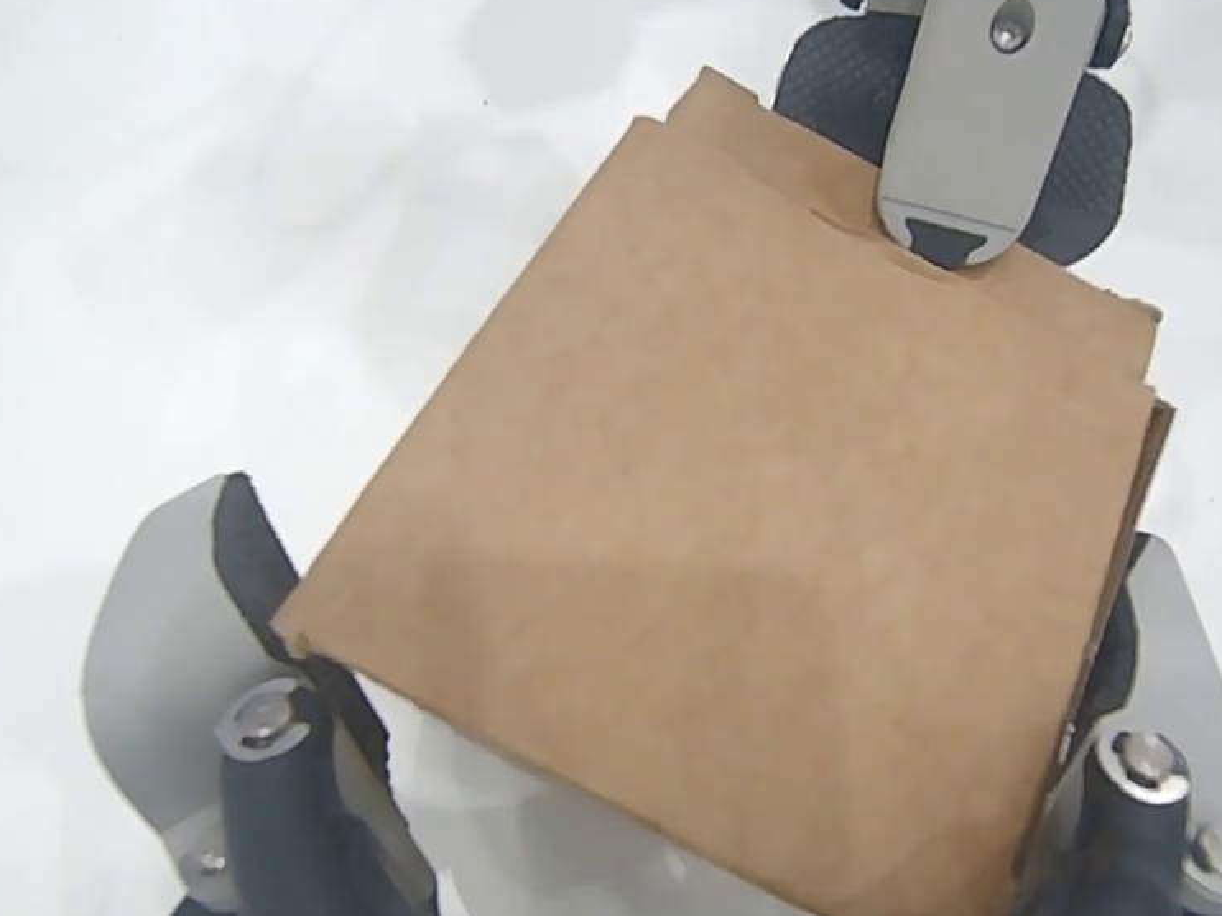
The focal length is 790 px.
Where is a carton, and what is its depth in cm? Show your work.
Position in the image: (734, 543)
Opposite edges: (471, 342), (1088, 660)
Size in the image = √((1088 - 471)² + (660 - 342)²) = 694 px
Physical size ≈ 8.5 cm
Depth = focal length × physical size / size in the image = 790 × 8.5 / 694 = 9.7 cm
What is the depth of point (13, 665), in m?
0.142
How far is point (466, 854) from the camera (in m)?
0.144
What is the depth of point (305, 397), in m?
0.169
